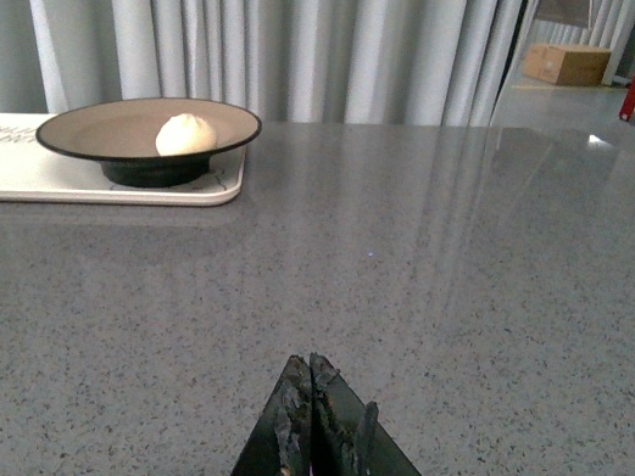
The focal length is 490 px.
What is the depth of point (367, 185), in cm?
51.1
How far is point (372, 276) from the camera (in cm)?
35.1
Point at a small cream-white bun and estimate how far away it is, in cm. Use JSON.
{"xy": [187, 134], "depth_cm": 44.9}
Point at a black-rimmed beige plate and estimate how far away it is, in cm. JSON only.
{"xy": [113, 134], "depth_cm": 54.9}
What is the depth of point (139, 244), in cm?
38.6
